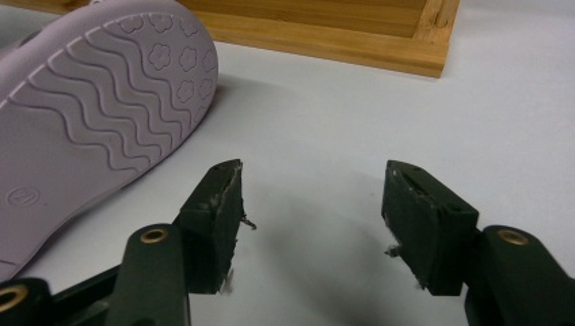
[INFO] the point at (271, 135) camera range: 15 cm
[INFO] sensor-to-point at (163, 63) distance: 13 cm
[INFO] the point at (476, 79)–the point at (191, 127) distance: 16 cm
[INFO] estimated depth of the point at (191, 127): 16 cm
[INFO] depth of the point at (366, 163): 14 cm
